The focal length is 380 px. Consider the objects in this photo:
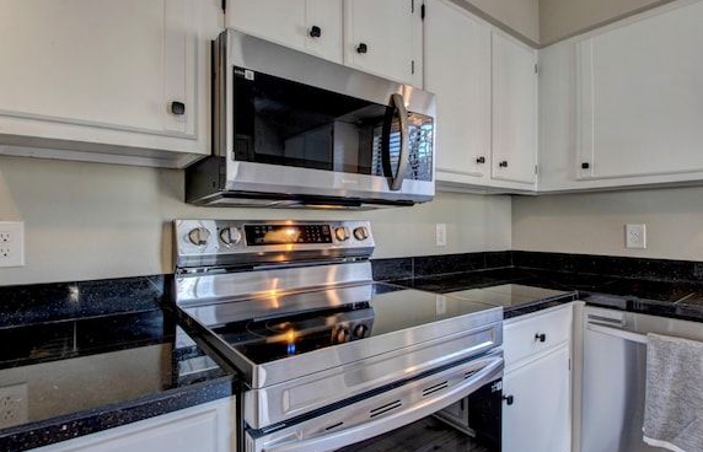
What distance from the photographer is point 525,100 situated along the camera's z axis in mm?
1939

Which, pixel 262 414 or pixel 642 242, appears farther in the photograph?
pixel 642 242

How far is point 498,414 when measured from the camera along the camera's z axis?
3.91ft

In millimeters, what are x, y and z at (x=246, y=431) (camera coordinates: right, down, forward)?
(-201, 394, 716)

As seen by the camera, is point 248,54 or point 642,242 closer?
point 248,54

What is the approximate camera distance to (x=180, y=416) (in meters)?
0.67

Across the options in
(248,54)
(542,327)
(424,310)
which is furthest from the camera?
(542,327)

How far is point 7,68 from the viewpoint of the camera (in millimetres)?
756

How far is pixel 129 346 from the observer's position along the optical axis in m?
0.85

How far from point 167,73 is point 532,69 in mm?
1802

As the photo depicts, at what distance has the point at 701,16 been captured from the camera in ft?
5.04

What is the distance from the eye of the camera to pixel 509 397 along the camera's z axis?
1.29m

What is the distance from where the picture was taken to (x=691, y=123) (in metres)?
1.55

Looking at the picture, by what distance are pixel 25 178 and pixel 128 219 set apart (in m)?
0.26

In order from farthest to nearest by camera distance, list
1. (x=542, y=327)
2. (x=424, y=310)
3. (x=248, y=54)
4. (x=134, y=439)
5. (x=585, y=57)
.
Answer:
(x=585, y=57) → (x=542, y=327) → (x=424, y=310) → (x=248, y=54) → (x=134, y=439)

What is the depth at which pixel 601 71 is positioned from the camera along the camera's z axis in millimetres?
1799

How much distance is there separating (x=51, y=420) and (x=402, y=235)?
4.70 feet

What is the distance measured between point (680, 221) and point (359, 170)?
160 cm

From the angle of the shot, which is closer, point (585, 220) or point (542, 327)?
point (542, 327)

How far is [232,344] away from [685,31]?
81.4 inches

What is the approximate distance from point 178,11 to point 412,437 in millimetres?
1217

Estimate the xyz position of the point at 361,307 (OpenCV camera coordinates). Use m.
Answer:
(0.03, 0.26, 1.19)

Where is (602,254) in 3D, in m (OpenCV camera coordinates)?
(1.31, 0.15, 1.99)
